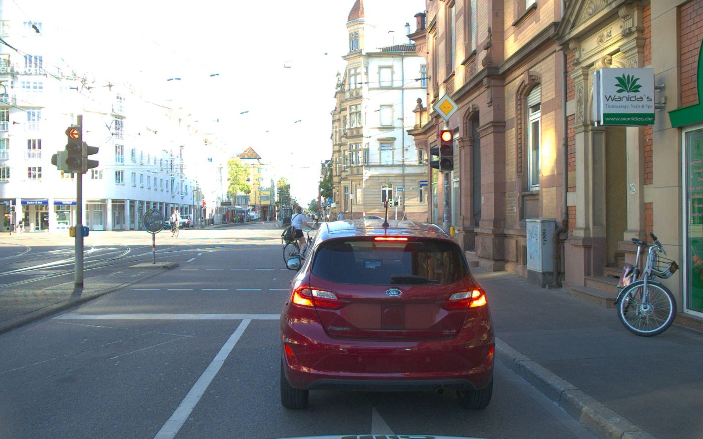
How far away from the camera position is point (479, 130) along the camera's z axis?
51.2 feet

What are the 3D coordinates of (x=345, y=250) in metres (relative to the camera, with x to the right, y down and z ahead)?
(-0.08, 0.24, 4.36)

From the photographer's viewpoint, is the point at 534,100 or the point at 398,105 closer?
the point at 534,100

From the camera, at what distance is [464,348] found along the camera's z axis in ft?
14.1

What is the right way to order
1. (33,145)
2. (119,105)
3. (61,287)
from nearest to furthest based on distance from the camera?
(61,287)
(33,145)
(119,105)

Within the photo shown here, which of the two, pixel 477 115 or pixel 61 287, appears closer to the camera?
pixel 61 287

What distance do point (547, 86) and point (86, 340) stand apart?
9.55 m

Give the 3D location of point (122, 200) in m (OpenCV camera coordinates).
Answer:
(-28.48, -1.76, 71.72)

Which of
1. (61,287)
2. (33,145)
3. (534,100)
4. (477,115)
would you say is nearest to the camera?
(61,287)

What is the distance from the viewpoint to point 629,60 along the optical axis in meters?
8.85

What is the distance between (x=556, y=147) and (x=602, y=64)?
2403mm

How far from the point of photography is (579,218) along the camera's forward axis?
1055 cm

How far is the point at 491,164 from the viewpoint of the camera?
1485 centimetres

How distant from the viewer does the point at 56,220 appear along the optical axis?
64.7m

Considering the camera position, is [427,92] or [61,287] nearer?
[61,287]

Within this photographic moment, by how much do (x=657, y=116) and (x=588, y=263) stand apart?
3157 millimetres

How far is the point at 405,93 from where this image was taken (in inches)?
2462

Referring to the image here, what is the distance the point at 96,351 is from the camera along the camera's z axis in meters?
6.58

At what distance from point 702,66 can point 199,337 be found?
6725 mm

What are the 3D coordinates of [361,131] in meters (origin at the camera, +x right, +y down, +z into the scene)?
(0.41, -8.45, 62.35)

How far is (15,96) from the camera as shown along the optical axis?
2399 inches

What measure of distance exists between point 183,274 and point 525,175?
8685 mm

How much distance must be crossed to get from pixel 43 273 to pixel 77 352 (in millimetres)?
9679
